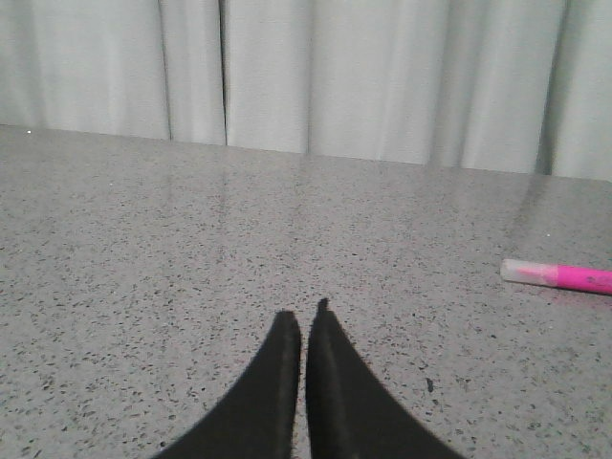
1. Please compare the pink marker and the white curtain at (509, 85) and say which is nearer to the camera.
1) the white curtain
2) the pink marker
2
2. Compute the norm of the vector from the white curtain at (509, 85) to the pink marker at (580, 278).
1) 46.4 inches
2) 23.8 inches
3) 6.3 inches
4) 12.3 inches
4
